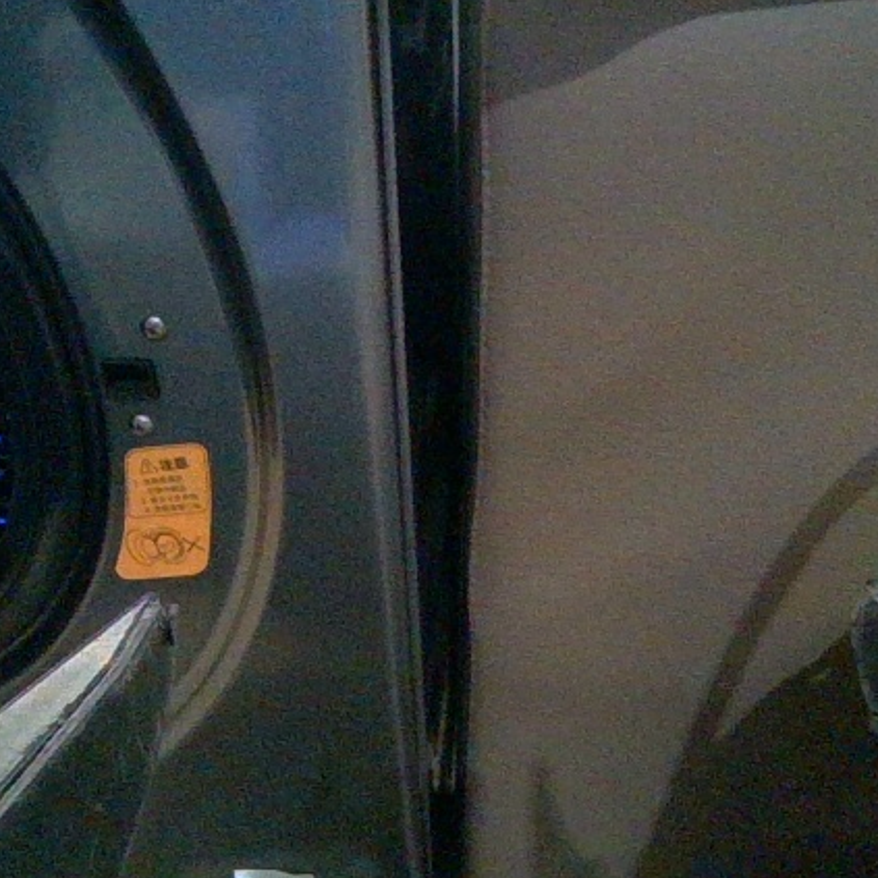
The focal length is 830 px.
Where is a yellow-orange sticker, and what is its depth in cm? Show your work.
Pixel: (169, 486)
Edge pixels: (125, 512), (210, 512)
Apparent size = 210 − 125 = 85 px
Actual size ≈ 3.3 cm
Distance = focal length × actual size ÷ apparent size = 830 × 3.3 ÷ 85 = 32.2 cm
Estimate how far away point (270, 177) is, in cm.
23.9
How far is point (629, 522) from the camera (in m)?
0.304
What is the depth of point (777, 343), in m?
0.266
